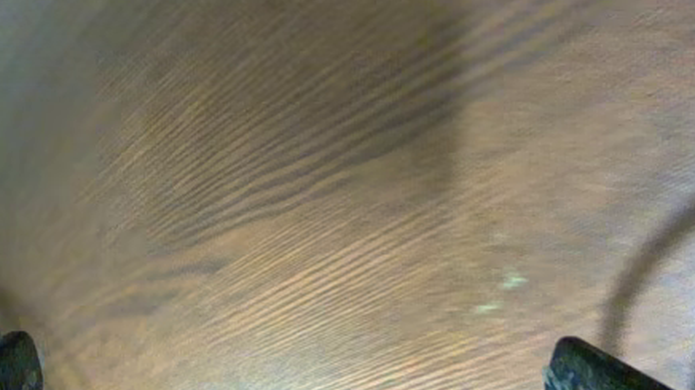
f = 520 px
how about the point at <131, 16>, is it farther than 60 centimeters from the camera
(A) No (B) Yes
=> A
What depth would a depth sensor at the camera report for the point at <145, 202>?
(A) 24.1 centimeters (B) 47.7 centimeters
=> A
how far away is the point at <555, 104> from the camera in this shot
(A) 16.7 centimeters (B) 2.2 centimeters (C) 4.4 centimeters (D) 8.5 centimeters
=> A
What is the distance between the camera and the point at <518, 344>?
(A) 40.6 centimeters (B) 18.5 centimeters
=> B
how far away is the point at <493, 10> from the camera in this shot
(A) 16.8 centimeters (B) 10.4 centimeters (C) 6.5 centimeters
=> A
